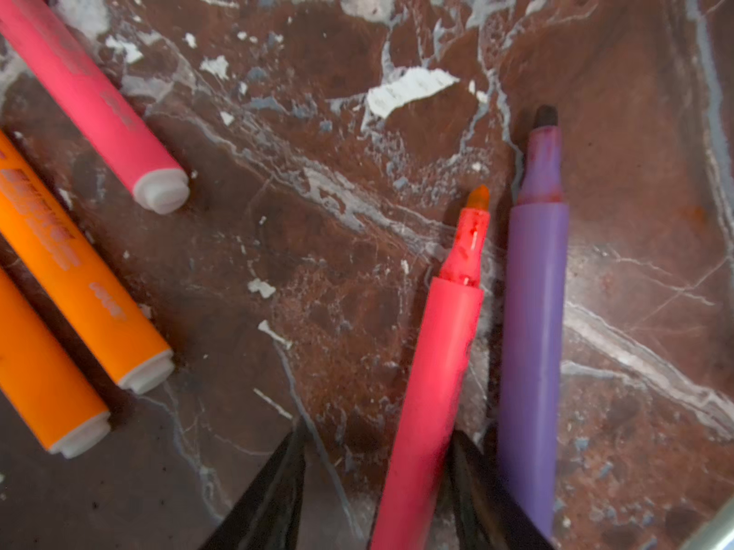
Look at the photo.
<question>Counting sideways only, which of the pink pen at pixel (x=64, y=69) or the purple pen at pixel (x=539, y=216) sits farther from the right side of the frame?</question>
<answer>The pink pen</answer>
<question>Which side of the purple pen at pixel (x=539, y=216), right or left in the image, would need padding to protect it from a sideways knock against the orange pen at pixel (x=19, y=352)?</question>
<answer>Left</answer>
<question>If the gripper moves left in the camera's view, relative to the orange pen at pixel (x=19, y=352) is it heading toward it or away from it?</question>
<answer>Toward it</answer>
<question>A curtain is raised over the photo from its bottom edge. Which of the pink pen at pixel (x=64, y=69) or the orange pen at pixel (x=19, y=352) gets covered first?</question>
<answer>The orange pen</answer>
